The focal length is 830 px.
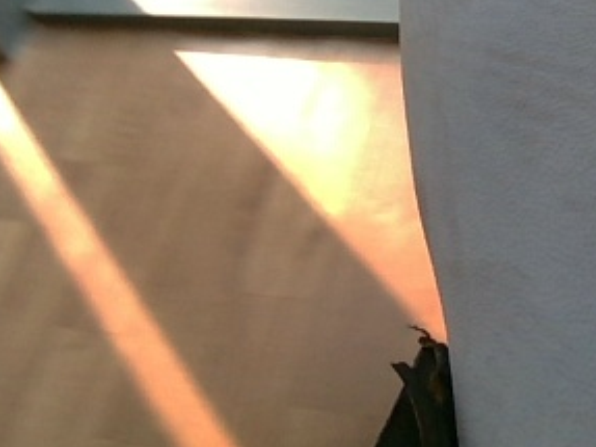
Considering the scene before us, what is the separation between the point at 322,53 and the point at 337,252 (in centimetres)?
28.8

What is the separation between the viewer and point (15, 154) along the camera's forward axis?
1093mm

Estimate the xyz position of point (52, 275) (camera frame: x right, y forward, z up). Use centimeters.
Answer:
(-27.5, 97.9, -5.8)

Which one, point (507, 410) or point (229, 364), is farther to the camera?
point (229, 364)

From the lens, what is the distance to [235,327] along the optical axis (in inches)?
34.33

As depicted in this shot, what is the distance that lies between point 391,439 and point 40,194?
3.362 ft

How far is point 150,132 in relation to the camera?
1049mm

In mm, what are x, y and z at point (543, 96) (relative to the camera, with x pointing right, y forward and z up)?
(23, 74, 12)

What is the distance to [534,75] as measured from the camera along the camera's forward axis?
7.5 centimetres

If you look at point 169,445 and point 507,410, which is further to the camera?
point 169,445

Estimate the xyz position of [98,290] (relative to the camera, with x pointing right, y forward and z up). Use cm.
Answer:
(-21.8, 95.0, -7.3)

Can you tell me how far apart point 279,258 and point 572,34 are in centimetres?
82.7

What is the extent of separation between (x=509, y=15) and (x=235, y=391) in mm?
783

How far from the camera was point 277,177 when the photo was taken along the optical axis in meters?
0.955

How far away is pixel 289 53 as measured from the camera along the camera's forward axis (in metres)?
1.051

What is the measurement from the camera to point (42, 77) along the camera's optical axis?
1.156m

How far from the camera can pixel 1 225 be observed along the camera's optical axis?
3.415 ft

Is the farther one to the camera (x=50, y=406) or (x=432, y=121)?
(x=50, y=406)

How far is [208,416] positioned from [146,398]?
0.074 metres

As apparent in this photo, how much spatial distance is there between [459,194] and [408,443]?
2.3 cm

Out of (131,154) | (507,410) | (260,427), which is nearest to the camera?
(507,410)

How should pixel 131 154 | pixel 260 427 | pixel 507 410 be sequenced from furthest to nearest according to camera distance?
pixel 131 154 → pixel 260 427 → pixel 507 410

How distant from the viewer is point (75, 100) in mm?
1116
